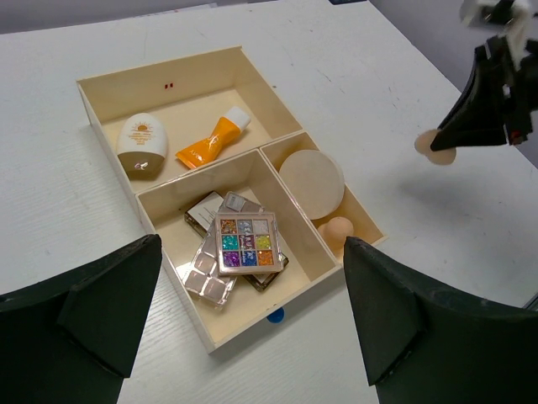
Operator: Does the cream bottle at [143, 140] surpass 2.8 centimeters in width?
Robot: yes
